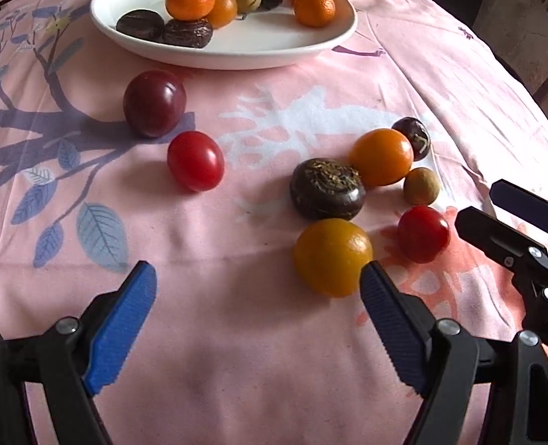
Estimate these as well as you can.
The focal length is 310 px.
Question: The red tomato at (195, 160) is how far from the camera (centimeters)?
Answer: 14.8cm

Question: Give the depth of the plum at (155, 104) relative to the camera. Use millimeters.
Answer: 155mm

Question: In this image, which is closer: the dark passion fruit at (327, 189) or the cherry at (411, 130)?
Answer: The dark passion fruit

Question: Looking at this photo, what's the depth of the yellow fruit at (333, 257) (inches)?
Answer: 5.2in

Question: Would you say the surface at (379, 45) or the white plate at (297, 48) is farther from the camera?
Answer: The surface at (379, 45)

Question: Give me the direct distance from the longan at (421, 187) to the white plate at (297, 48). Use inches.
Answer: 4.8in

